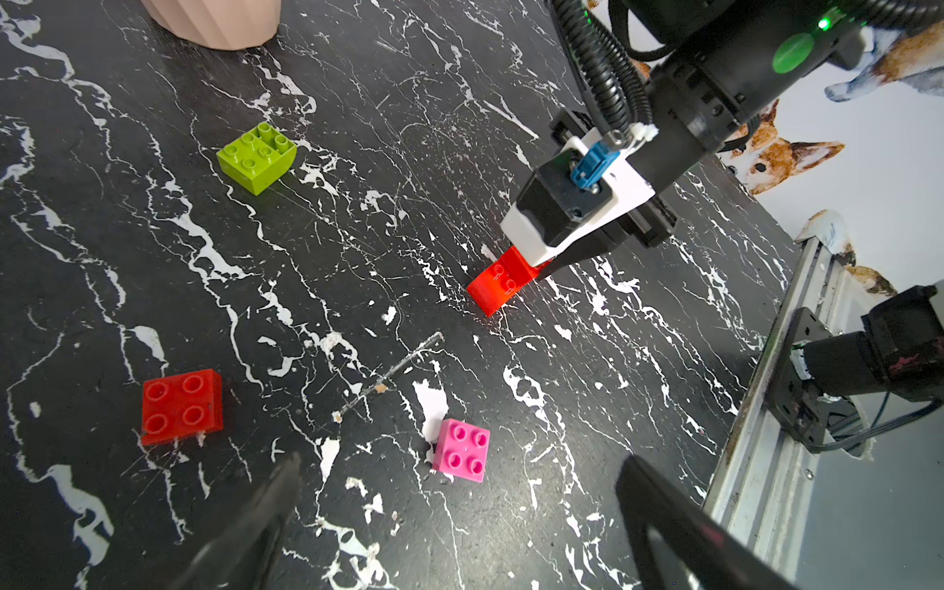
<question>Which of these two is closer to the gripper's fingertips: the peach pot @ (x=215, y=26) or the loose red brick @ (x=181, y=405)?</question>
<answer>the loose red brick</answer>
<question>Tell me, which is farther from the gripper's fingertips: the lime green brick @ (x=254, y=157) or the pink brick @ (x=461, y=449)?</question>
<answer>the lime green brick</answer>
